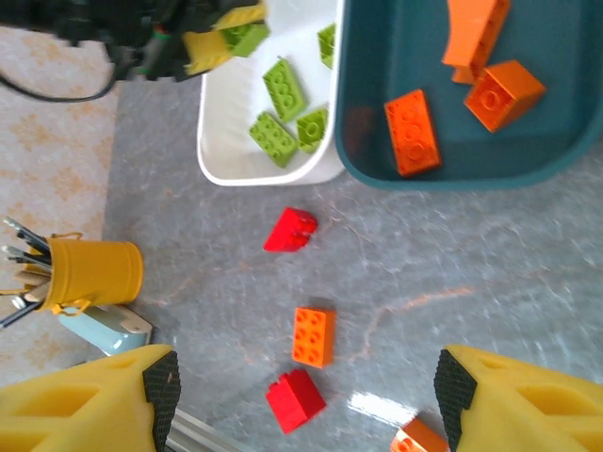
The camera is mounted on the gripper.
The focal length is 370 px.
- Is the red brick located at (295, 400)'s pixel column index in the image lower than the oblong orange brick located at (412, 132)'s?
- yes
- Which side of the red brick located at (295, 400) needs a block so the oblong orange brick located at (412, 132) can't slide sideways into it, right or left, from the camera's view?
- right
